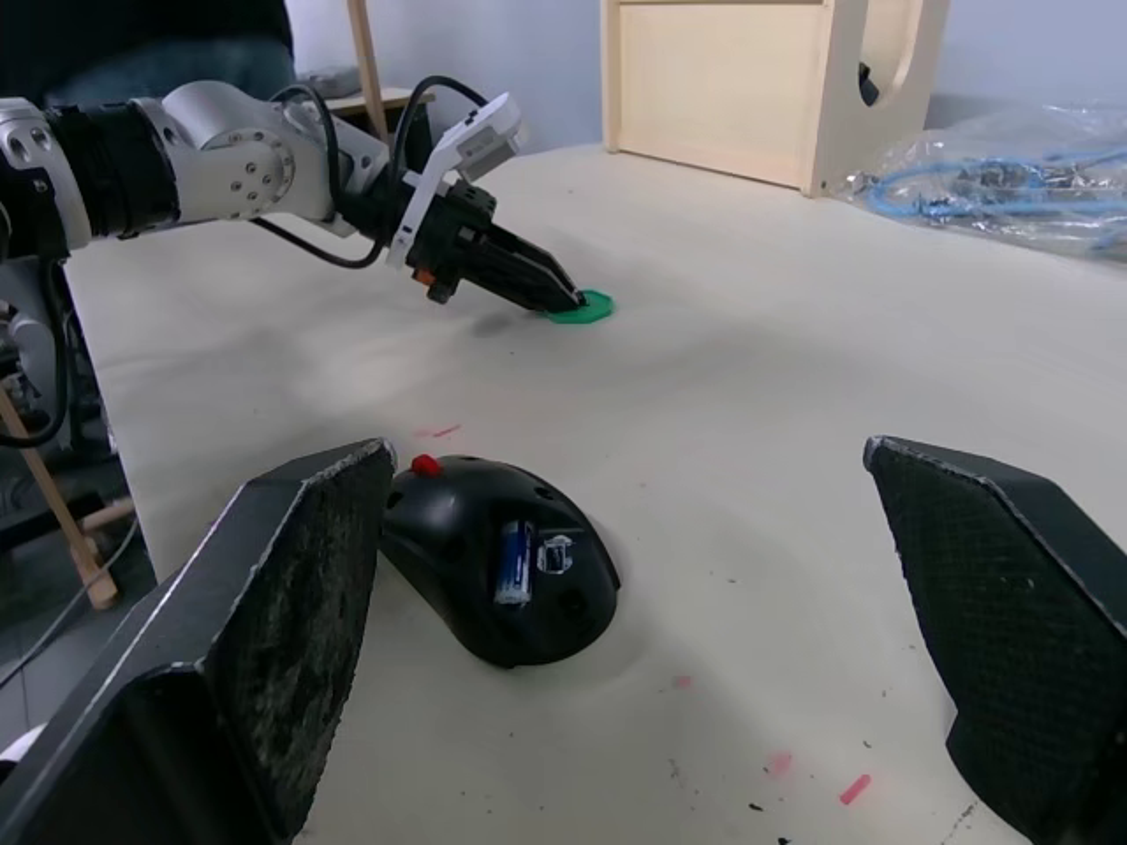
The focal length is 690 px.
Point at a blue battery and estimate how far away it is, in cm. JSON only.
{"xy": [518, 532], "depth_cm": 23.2}
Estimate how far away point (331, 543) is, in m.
0.077
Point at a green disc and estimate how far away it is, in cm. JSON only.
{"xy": [601, 307], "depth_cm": 43.4}
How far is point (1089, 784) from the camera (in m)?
0.061
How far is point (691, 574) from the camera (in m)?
0.243
